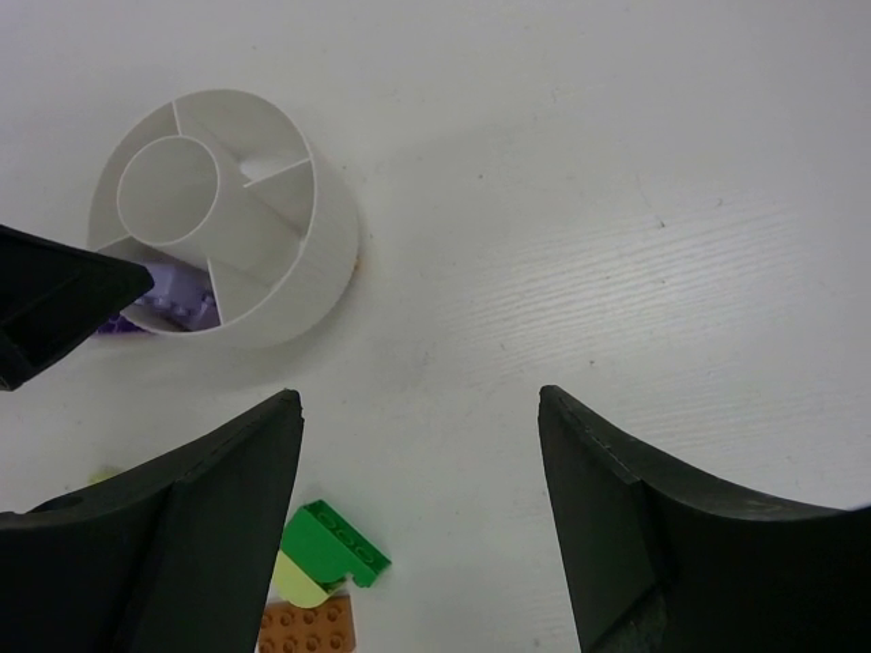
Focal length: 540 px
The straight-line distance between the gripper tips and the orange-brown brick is 27.1 centimeters.
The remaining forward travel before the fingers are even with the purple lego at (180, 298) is 13.5 centimeters.
